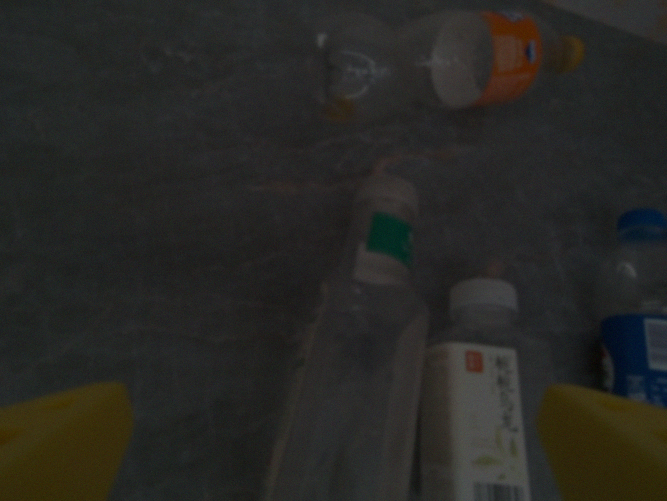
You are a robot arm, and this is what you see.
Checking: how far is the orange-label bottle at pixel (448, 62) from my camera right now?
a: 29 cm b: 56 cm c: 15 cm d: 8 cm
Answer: a: 29 cm
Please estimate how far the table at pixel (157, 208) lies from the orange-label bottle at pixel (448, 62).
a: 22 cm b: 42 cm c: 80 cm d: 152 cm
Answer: a: 22 cm
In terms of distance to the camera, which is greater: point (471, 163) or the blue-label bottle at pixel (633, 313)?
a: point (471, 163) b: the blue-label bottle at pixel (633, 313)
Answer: a: point (471, 163)
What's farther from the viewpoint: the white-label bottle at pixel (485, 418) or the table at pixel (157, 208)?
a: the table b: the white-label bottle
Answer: a: the table
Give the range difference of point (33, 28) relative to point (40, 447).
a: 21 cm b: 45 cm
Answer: a: 21 cm
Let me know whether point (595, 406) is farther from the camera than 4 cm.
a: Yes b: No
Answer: a: Yes
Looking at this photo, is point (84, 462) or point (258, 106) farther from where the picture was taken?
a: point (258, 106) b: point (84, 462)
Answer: a: point (258, 106)
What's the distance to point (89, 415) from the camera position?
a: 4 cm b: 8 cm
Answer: b: 8 cm
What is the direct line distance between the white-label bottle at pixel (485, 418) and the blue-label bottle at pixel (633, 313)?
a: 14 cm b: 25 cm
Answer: a: 14 cm
